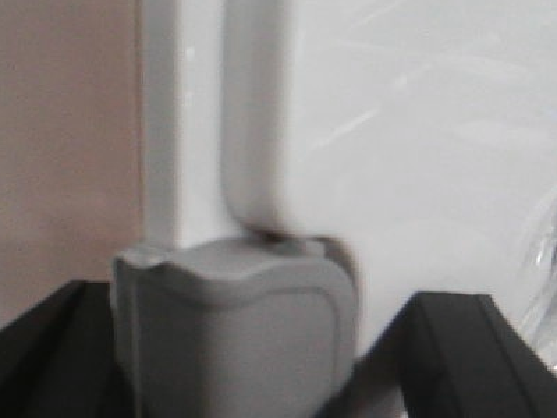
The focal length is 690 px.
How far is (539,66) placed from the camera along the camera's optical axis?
0.399ft

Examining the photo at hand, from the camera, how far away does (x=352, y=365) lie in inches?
4.27

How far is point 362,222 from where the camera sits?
10.4cm

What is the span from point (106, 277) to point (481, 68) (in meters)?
0.069

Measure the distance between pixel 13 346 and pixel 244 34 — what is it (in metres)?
0.049

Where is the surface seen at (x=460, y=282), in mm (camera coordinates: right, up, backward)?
(33, -13, -126)

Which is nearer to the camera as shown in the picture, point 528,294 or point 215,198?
point 215,198

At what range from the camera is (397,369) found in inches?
4.68

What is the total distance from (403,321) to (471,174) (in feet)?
0.090

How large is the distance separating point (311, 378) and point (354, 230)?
22mm

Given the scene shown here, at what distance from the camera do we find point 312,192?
95 millimetres

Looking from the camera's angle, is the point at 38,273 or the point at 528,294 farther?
the point at 528,294

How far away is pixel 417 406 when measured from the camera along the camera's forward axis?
104 millimetres

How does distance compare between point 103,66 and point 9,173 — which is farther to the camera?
point 9,173

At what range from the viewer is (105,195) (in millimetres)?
98

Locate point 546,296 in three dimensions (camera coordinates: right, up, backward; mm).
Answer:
(65, -21, -170)

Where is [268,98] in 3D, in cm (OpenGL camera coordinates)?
(-0.1, 1.4, -8.6)

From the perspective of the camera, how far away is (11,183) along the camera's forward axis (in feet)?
0.362

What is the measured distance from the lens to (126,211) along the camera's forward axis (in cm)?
9.6

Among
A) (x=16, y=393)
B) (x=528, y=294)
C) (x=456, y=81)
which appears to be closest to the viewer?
(x=16, y=393)

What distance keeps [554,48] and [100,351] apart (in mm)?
92

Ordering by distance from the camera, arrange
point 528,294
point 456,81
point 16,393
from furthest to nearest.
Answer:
point 528,294 → point 456,81 → point 16,393

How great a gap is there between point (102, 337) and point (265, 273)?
2.6 cm
